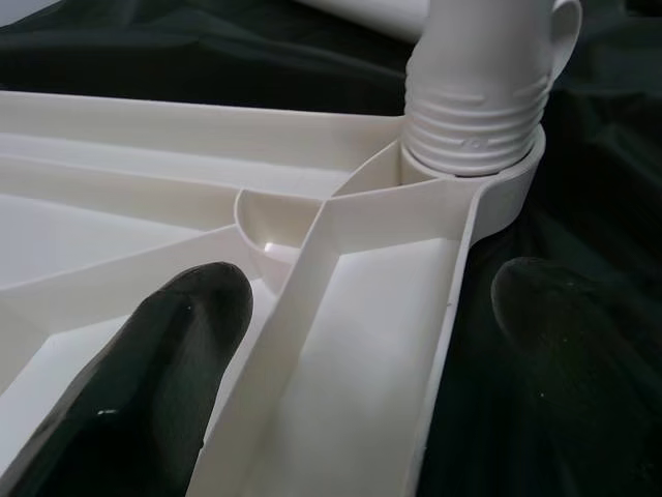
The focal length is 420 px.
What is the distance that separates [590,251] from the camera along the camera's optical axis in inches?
6.61

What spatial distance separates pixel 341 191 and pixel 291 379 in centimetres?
8.4

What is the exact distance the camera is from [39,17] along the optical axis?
384 mm

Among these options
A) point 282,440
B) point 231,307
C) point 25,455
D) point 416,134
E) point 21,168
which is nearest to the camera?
point 25,455

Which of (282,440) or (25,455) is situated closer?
(25,455)

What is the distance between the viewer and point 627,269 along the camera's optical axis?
0.161 metres

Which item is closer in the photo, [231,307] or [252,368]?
[231,307]

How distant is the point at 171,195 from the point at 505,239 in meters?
0.163

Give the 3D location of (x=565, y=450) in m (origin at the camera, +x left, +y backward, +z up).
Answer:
(-0.041, -0.075, -0.036)

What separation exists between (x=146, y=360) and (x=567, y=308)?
0.072 metres

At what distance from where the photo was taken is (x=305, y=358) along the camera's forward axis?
0.523 feet

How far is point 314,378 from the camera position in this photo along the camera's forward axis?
6.02 inches

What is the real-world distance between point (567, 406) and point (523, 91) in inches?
4.85

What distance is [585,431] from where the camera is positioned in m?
0.067

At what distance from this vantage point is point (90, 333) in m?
0.185

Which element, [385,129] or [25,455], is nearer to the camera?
[25,455]

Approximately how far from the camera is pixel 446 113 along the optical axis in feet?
0.539

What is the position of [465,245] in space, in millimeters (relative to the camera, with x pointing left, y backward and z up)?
(-47, -152, 1)

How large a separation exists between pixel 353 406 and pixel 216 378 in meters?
0.069

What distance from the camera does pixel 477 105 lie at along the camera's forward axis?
0.517ft

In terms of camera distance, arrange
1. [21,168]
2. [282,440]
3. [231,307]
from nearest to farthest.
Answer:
[231,307] → [282,440] → [21,168]

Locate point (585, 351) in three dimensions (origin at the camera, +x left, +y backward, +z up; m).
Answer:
(-0.041, -0.069, -0.017)

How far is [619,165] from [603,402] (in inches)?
6.15
